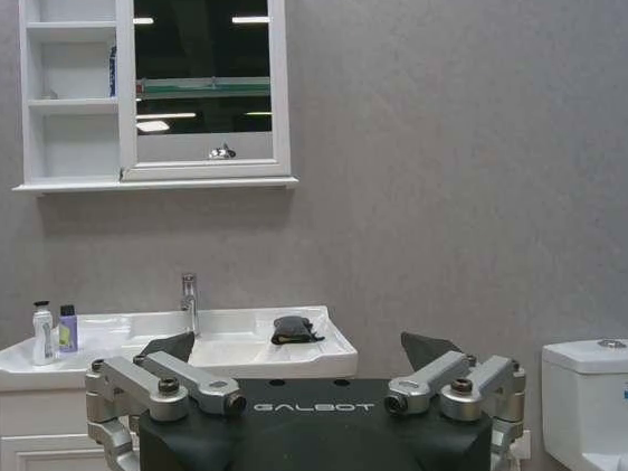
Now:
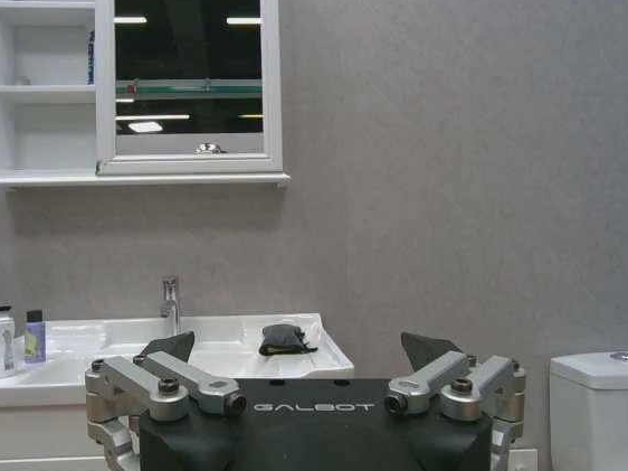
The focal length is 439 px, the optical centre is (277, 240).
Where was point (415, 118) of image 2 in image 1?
[414, 122]
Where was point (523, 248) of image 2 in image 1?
[516, 244]
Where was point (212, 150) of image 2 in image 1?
[224, 155]
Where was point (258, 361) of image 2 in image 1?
[270, 350]
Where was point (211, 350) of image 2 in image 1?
[226, 340]
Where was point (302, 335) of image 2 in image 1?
[310, 325]
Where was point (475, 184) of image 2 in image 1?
[471, 184]
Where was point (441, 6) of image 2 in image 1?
[438, 17]
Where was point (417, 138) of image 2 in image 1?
[416, 141]
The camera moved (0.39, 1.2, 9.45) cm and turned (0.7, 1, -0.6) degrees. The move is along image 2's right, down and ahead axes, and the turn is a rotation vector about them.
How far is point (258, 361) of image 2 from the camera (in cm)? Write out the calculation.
In image 1: (270, 350)
Lens distortion: small
Corrected for the turn = (270, 350) rotated by (-0.7, -1, 0.6) degrees = (261, 356)
Shift in y = 356 - 361 = -5 px, too small to triangulate
Depth ≈ 100.9 cm
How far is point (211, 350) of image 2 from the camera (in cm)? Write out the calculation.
In image 1: (226, 340)
Lens distortion: small
Corrected for the turn = (226, 340) rotated by (-0.7, -1, 0.6) degrees = (217, 345)
Shift in x = 217 - 211 = 6 px, too small to triangulate
Depth ≈ 113.0 cm
